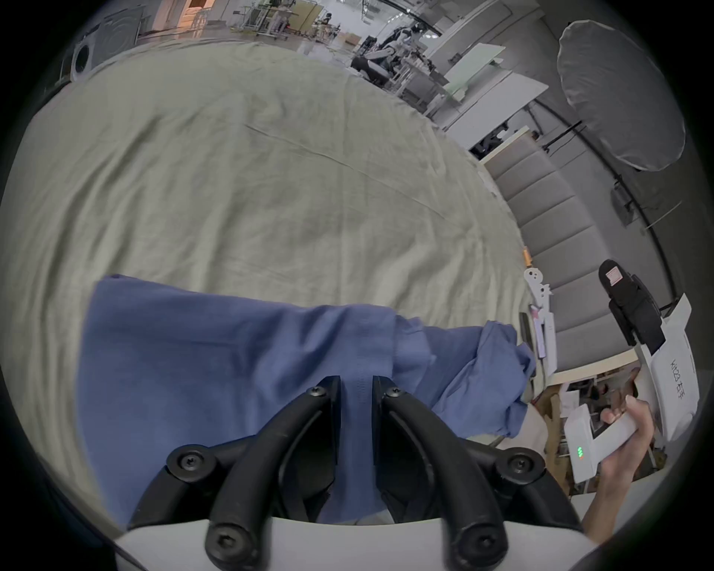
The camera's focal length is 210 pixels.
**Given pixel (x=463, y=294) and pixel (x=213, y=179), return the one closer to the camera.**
pixel (x=213, y=179)

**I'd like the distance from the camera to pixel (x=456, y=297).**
approx. 250 mm

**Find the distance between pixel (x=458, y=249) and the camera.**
approx. 302 mm

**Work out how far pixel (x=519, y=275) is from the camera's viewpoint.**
approx. 484 mm

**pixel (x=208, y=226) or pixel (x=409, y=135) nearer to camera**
pixel (x=208, y=226)

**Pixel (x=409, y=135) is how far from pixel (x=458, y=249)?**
approx. 327 mm

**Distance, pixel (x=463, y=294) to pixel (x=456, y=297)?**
approx. 22 mm

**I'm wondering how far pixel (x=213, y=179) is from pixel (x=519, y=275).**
approx. 676 mm

